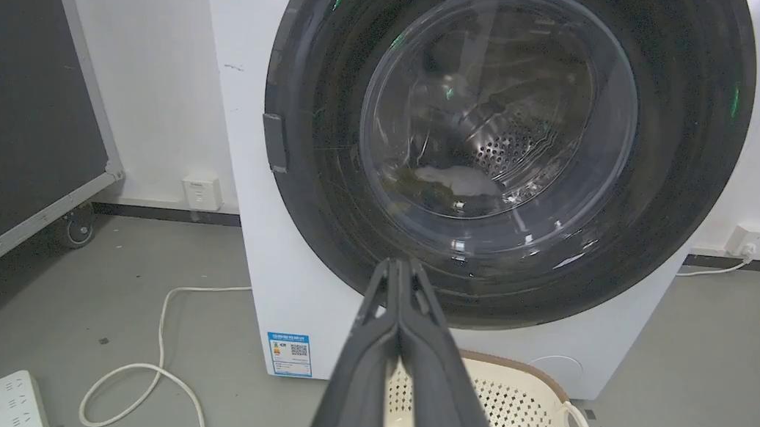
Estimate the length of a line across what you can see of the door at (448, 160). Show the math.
True size ≈ 49.2 cm
Opposite edges: (268, 160), (736, 160)
Size in the image = 736 - 268 = 468 px
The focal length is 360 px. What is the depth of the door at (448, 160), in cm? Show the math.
Depth = focal length · true size / size in the image = 360 · 49.2 / 468 = 37.8 cm
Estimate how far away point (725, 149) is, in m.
0.352
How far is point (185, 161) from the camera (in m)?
1.044
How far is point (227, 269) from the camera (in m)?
0.962
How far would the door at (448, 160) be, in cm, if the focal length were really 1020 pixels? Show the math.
Depth = focal length · true size / size in the image = 1020 · 49.2 / 468 = 107.2 cm
